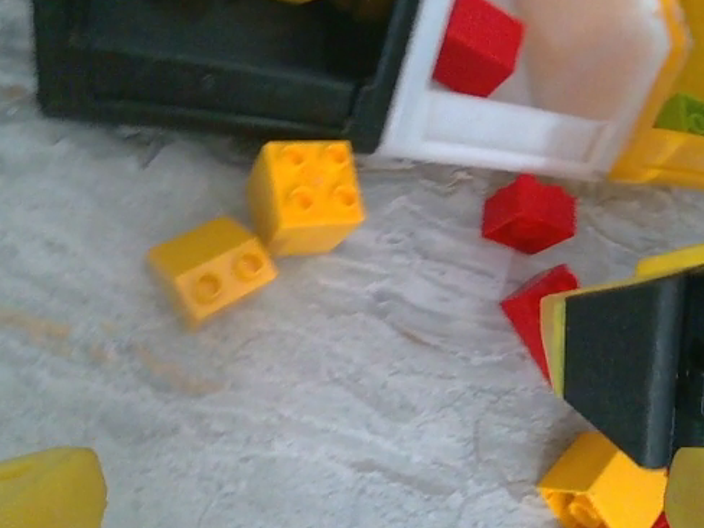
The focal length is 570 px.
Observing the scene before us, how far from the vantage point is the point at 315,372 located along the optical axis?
0.223m

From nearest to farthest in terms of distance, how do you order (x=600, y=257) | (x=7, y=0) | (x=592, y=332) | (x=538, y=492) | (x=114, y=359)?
(x=592, y=332)
(x=114, y=359)
(x=7, y=0)
(x=538, y=492)
(x=600, y=257)

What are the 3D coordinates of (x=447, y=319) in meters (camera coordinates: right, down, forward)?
(0.043, 0.025, 0.252)

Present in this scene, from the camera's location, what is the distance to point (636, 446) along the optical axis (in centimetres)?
16.5

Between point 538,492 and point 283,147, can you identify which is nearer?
point 283,147

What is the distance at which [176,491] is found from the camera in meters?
0.194

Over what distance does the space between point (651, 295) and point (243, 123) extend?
14.6 centimetres

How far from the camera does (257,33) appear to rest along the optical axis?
25.3 centimetres

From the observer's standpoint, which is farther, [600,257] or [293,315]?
[600,257]

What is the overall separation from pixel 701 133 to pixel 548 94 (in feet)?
0.343

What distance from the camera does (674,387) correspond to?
15.8cm

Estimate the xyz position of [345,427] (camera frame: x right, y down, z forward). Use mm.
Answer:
(-2, 64, 221)

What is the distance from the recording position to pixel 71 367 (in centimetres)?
19.3

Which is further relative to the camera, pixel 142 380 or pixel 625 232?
pixel 625 232

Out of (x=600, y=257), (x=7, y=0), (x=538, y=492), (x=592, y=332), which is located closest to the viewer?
(x=592, y=332)

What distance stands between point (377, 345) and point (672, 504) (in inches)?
6.01

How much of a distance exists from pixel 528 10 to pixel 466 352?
19.8cm

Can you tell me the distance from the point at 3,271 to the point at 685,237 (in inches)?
13.56

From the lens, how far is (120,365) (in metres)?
0.198

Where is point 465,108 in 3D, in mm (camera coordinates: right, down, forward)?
(47, -64, 231)

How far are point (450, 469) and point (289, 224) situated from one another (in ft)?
0.402

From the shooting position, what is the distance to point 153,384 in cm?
20.0

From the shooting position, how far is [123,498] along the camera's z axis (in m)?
0.187
